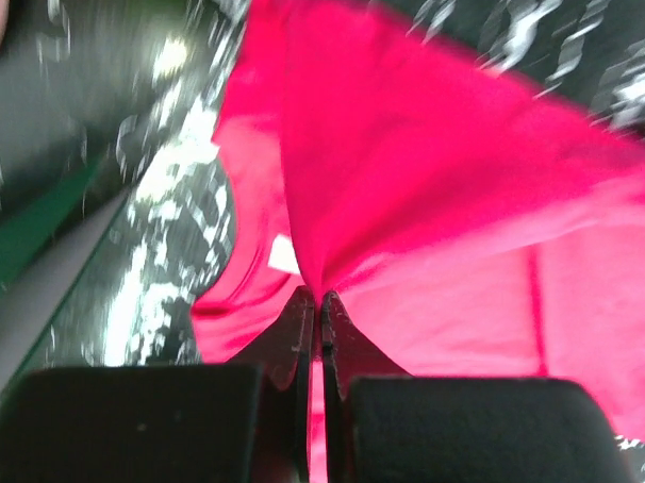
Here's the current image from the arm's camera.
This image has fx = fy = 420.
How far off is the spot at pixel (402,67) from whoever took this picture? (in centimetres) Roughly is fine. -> Approx. 25 cm.
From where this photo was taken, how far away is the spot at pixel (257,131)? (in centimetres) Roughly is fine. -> Approx. 27 cm.
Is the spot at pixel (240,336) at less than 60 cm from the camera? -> Yes.
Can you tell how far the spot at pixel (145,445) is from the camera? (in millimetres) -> Approx. 30 mm.
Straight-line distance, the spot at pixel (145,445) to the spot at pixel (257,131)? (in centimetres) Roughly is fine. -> Approx. 25 cm.
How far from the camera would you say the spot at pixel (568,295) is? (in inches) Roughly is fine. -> Approx. 14 in.
